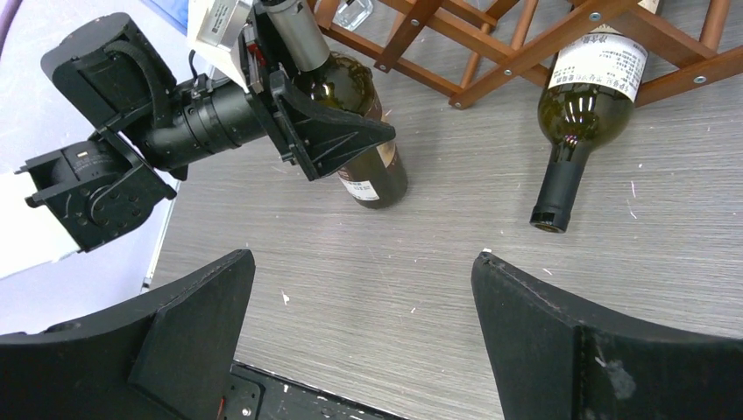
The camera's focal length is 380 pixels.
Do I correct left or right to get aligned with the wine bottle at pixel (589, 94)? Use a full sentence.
The lateral correction needed for the wine bottle at pixel (589, 94) is to the right.
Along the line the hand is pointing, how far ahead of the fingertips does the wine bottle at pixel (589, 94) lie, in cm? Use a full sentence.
The along-axis distance from the fingertips to the wine bottle at pixel (589, 94) works out to 18.6 cm.
